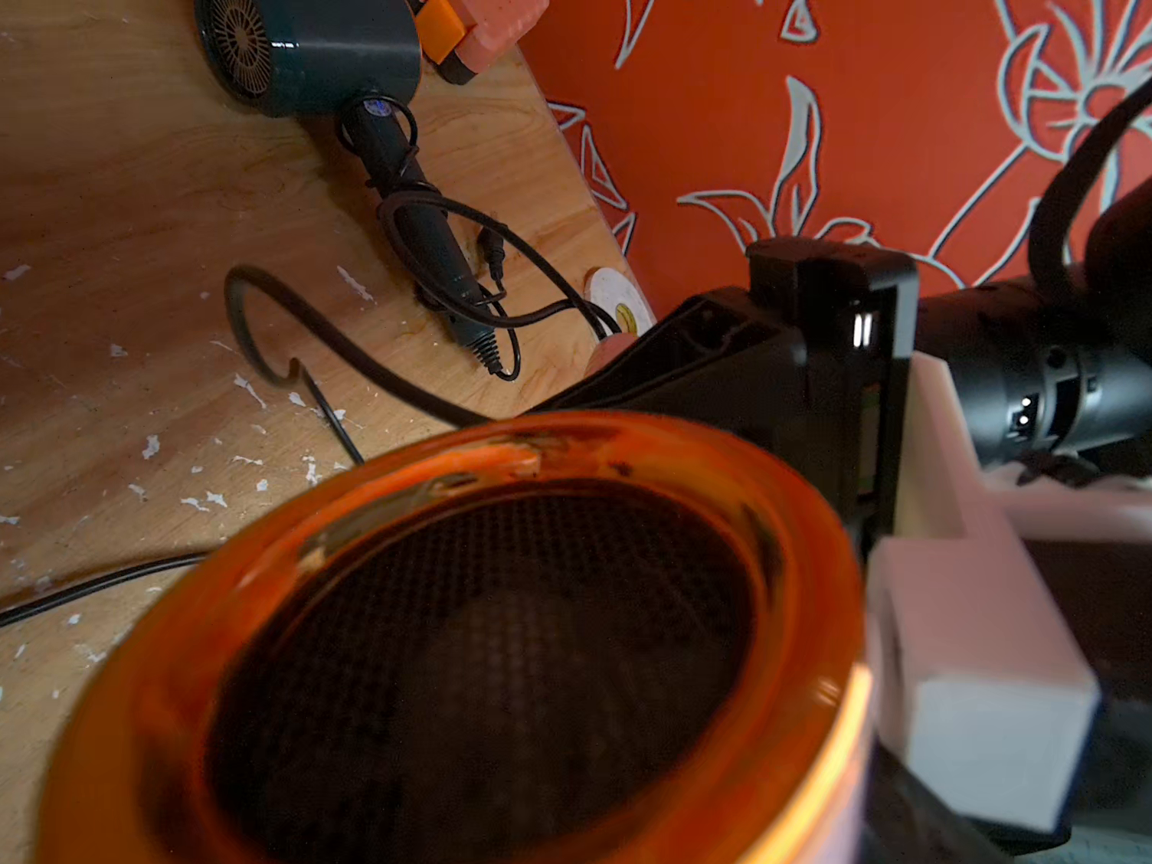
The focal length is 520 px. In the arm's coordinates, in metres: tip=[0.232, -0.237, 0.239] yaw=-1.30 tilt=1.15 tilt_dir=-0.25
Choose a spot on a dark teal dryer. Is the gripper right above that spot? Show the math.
Dark teal dryer: pixel (302, 47)
Where the gripper would land: (205, 719)
Error right in the image ≈ -0.053 m (measured parallel to the ground, though from here the point appears right of the landing spot)
Error up in the image ≈ 0.323 m
Image right, in the arm's axes = (cos(yaw), sin(yaw)) = (cos(-1.30), sin(-1.30)) = (0.267, -0.964)
Image up, in the arm's axes = (-sin(yaw), cos(yaw)) = (0.964, 0.267)
Move = error right × image right + error up × image up = -0.053 × (0.267, -0.964) + 0.323 × (0.964, 0.267) = (0.297, 0.137) m
Target = tip + move = (0.232, -0.237) + (0.297, 0.137) = (0.529, -0.100) m
Length of the move = √(0.297² + 0.137²) = 0.327 m
Lined up (within 0.02 m)? 0.327 ≥ 0.02, so no
